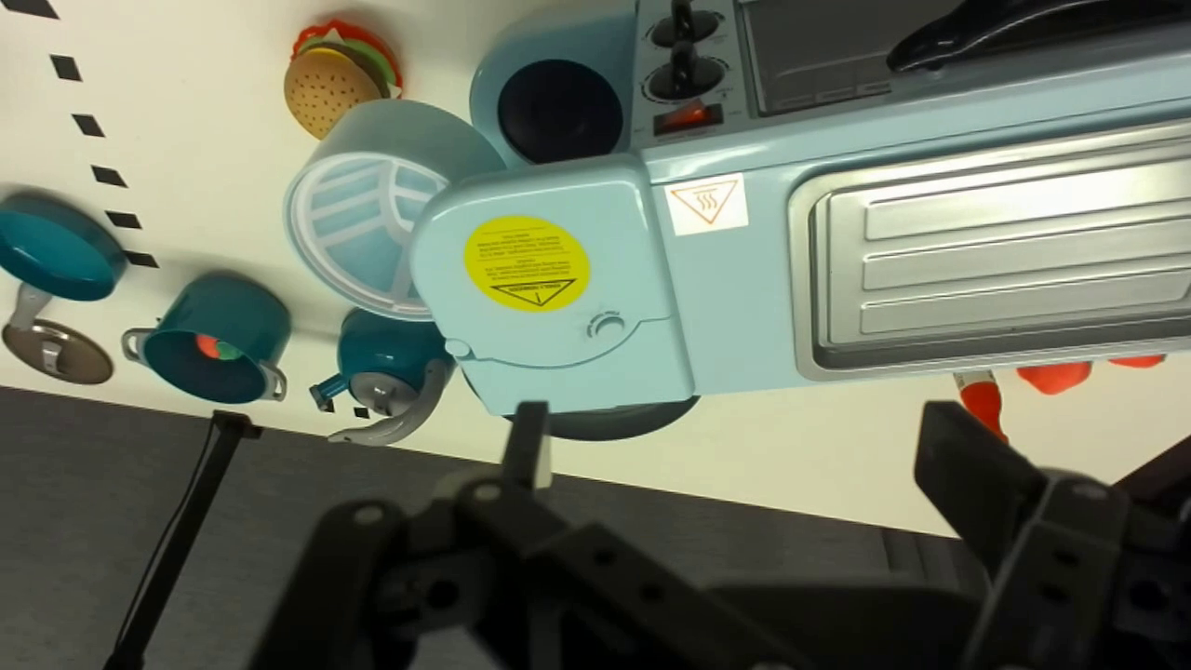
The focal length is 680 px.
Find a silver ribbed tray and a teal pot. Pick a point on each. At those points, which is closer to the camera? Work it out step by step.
Silver ribbed tray: at (1014, 241), depth ≈ 32.0 cm
Teal pot: at (216, 335), depth ≈ 62.3 cm
Depths: 32.0 < 62.3
Answer: silver ribbed tray
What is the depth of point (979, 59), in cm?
27.7
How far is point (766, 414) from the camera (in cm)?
78.3
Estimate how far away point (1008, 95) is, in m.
0.269
